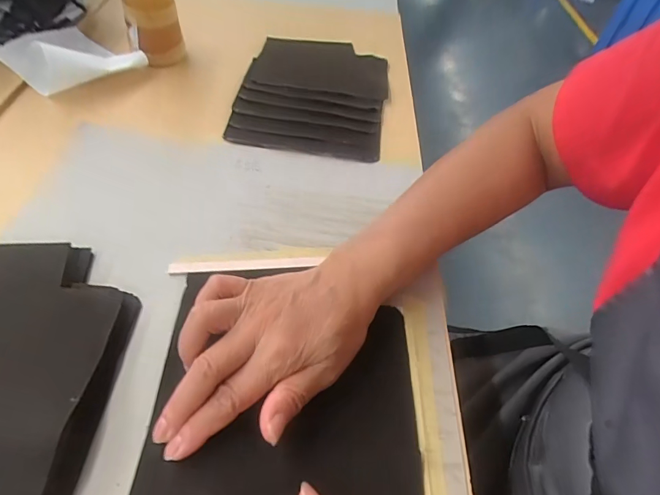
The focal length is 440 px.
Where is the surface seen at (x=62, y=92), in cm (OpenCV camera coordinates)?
(-29.3, -17.0, 48.2)

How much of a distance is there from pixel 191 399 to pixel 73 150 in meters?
0.333

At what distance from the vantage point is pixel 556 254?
127.6 cm

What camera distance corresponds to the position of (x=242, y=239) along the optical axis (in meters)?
0.386

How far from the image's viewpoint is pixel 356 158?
472 mm

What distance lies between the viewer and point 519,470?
0.349 m

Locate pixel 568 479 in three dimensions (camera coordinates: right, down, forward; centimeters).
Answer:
(17.2, 16.8, 31.7)

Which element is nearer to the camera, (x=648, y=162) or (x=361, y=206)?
(x=648, y=162)

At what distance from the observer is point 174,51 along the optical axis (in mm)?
540

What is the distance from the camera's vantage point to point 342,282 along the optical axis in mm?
310

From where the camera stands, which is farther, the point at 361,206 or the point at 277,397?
the point at 361,206

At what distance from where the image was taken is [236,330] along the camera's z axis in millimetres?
280

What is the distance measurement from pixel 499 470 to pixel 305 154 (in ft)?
1.164

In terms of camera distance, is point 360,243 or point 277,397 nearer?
point 277,397

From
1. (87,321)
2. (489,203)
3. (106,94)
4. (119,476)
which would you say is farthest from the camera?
(106,94)

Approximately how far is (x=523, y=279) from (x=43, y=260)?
1259mm

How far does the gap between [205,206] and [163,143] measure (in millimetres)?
107

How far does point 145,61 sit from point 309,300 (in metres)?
0.394

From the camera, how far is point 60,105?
482 mm

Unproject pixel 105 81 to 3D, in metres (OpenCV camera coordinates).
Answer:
(-0.258, -0.191, 0.504)

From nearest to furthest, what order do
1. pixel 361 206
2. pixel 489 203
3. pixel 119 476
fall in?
pixel 119 476
pixel 489 203
pixel 361 206

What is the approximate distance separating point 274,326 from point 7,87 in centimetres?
41.7

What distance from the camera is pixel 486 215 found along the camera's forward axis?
1.199 ft
